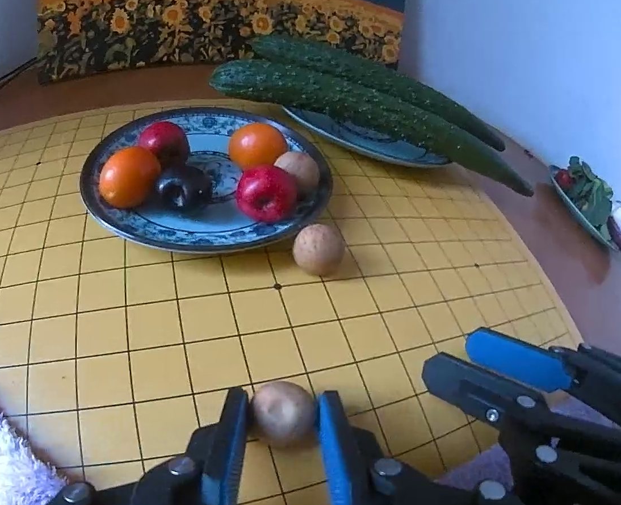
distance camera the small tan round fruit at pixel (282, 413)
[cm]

10.3 cm or so.

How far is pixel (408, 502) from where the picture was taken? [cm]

I'd say 5.9 cm.

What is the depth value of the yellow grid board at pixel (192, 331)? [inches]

About 5.3 in from the camera.

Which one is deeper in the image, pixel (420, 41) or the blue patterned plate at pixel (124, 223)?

My answer is pixel (420, 41).

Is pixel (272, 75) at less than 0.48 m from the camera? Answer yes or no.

yes

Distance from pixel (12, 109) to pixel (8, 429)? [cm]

Somewhere around 34.3 cm.

